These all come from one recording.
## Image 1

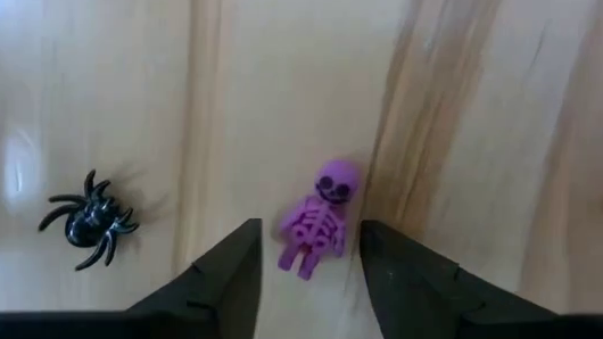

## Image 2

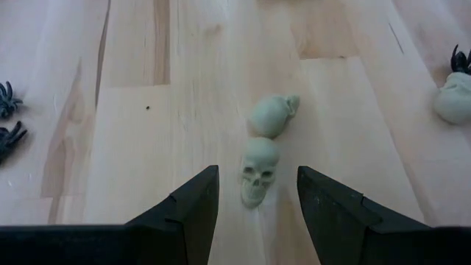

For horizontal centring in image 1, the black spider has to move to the right.
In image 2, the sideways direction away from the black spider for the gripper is right.
